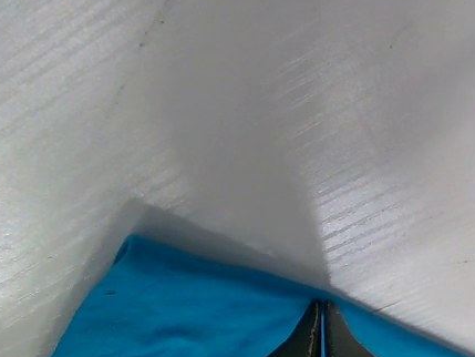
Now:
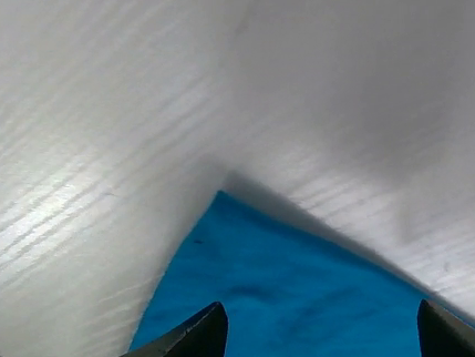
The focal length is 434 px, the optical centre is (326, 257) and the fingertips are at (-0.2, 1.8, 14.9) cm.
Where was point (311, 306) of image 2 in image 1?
[247, 338]
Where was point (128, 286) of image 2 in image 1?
[20, 341]
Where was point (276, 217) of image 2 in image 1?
[197, 253]
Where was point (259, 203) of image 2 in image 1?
[177, 241]
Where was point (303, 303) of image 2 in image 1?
[239, 335]
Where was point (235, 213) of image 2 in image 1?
[151, 257]
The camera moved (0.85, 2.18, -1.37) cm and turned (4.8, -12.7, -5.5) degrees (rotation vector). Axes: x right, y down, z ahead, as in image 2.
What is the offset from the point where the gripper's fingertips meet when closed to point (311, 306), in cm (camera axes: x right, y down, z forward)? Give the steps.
In image 1: (247, 338)
Lens distortion: small
Without the rotation = (247, 338) rotated by (-4.8, 12.7, 5.5) degrees = (334, 371)
Parallax in y = 371 − 306 = 65 px
Pixels from centre = 371 − 257 = 114 px
Depth = (focal length × move down − pixels from centre × move ahead) ÷ parallax = (434 × 2.18 − 114 × (-1.37)) ÷ 65 = (946.12 − (-156.18)) ÷ 65 = 1102.3 ÷ 65 = 17.0 cm
Right of the camera = (x − centre x) × depth ÷ focal length = (311 − 326) × 17.0 ÷ 434 = -0.6 cm
Down from the camera = (y − centre y) × depth ÷ focal length = (306 − 257) × 17.0 ÷ 434 = 1.9 cm
Offset = (right, down, depth) − fingertips = (-0.6, 1.9, 17.0) − (-0.2, 1.8, 14.9) = (-0.4, 0.1, 2.1) cm
Between the fingers? maybe
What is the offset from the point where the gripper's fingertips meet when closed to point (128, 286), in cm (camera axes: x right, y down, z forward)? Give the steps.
In image 1: (20, 341)
Lens distortion: small
Without the rotation = (20, 341) rotated by (-4.8, 12.7, 5.5) degrees = (136, 345)
Parallax in y = 345 − 286 = 59 px
Pixels from centre = 345 − 257 = 88 px
Depth = (focal length × move down − pixels from centre × move ahead) ÷ parallax = (434 × 2.18 − 88 × (-1.37)) ÷ 59 = (946.12 − (-120.56)) ÷ 59 = 1066.68 ÷ 59 = 18.1 cm
Right of the camera = (x − centre x) × depth ÷ focal length = (128 − 326) × 18.1 ÷ 434 = -8.3 cm
Down from the camera = (y − centre y) × depth ÷ focal length = (286 − 257) × 18.1 ÷ 434 = 1.2 cm
Offset = (right, down, depth) − fingertips = (-8.3, 1.2, 18.1) − (-0.2, 1.8, 14.9) = (-8.1, -0.6, 3.2) cm
Between the fingers? no
